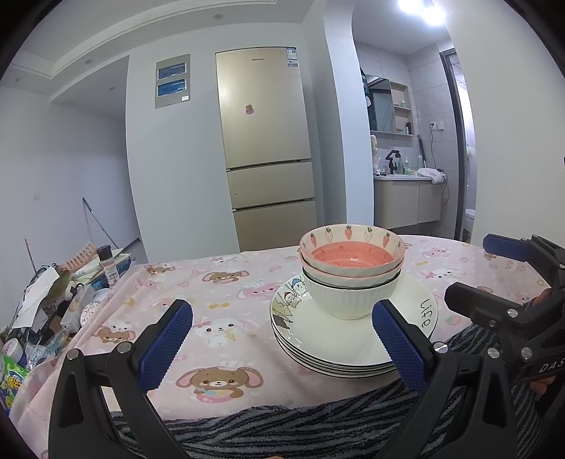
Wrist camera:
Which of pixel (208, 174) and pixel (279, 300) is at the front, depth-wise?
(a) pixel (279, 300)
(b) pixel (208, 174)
a
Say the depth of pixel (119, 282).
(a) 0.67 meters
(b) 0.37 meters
b
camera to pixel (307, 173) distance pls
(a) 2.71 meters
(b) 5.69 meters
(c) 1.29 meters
c
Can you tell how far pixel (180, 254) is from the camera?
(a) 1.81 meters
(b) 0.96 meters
a
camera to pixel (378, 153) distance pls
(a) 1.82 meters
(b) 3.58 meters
a
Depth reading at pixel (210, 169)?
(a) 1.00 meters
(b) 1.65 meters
b
